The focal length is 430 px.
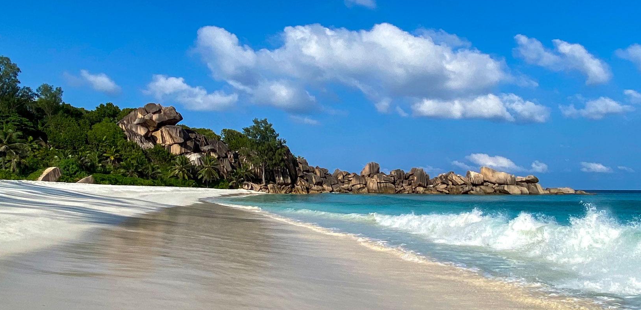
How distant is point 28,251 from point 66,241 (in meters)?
1.56

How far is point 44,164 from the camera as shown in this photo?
2229 inches

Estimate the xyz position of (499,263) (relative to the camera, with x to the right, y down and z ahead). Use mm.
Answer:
(3657, 2215, 8708)

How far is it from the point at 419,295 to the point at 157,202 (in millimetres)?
26989

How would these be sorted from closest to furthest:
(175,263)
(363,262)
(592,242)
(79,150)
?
(175,263)
(363,262)
(592,242)
(79,150)

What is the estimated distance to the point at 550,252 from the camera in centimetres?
983

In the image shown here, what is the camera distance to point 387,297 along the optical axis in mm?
5532

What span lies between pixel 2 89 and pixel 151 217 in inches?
2994

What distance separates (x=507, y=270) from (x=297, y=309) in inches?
200

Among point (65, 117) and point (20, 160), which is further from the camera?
point (65, 117)

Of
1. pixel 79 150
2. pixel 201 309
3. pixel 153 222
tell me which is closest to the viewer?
pixel 201 309

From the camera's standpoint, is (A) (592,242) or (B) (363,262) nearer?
(B) (363,262)

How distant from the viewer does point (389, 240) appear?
499 inches

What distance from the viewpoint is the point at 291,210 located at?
28.4 m

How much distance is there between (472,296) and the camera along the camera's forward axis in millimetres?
5798

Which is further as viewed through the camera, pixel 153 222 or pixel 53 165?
pixel 53 165

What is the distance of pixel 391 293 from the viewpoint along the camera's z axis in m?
5.79

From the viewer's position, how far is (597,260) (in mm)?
8601

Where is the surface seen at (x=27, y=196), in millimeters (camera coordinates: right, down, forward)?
(-11992, 1685, 18276)

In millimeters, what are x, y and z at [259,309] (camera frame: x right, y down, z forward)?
(-597, 1523, 4301)

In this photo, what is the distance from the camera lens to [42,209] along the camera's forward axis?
1251 cm

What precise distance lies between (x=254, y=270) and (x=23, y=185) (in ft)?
86.7

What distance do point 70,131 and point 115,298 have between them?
8459 centimetres
